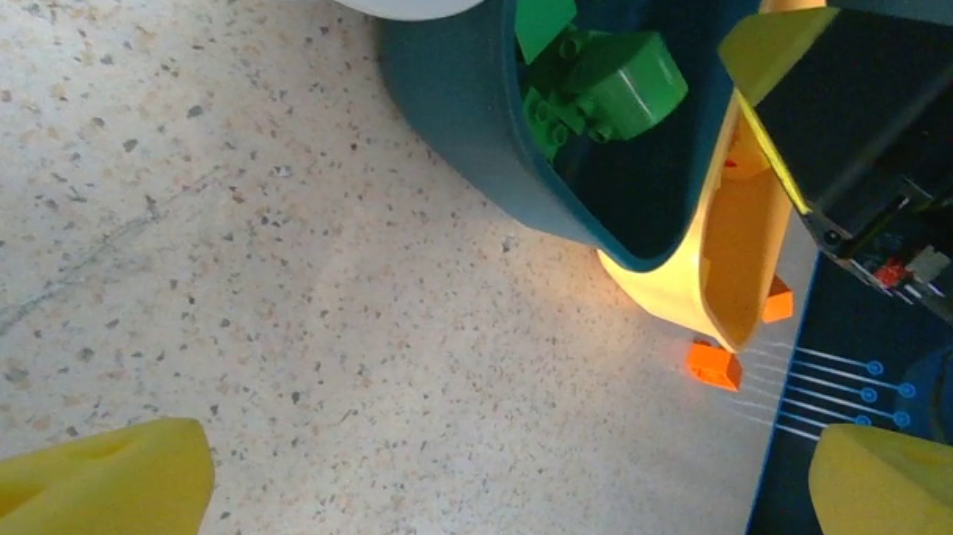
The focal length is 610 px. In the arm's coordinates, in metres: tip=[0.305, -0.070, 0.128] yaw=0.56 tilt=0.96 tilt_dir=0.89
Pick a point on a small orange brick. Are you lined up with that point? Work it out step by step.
Small orange brick: at (715, 366)
Where the gripper would land if it went straight down: (159, 302)
Offset right in the picture: about 0.396 m
Offset up in the picture: about -0.155 m
Picture right, in the arm's axes = (cos(yaw), sin(yaw)) = (cos(0.56), sin(0.56)) = (0.847, 0.531)
Picture up, in the arm's axes = (-sin(yaw), cos(yaw)) = (-0.531, 0.847)
Move = offset right * picture right + offset up * picture up = 0.396 * (0.847, 0.531) + (-0.155) * (-0.531, 0.847) = (0.418, 0.079) m
Goal = tip + move = (0.305, -0.070) + (0.418, 0.079) = (0.723, 0.009) m
Distance to move = sqrt(0.418^2 + 0.079^2) = 0.425 m
Lined up (within 0.02 m)? 0.425 >= 0.02, so no
